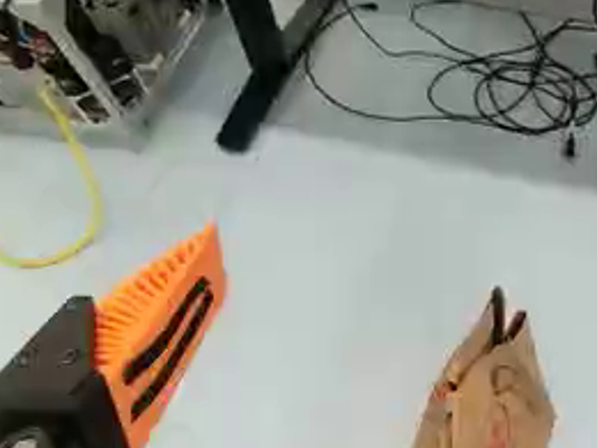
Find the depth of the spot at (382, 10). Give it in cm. Close to 136.5 centimeters.
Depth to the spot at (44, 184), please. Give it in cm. Maybe 127.7 centimeters.
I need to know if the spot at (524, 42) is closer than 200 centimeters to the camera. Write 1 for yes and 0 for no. 1
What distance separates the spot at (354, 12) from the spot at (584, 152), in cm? About 70.0 centimeters.
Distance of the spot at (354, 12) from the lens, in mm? Around 1379 millimeters.
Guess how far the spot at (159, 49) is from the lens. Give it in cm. That's 126.0 centimeters.
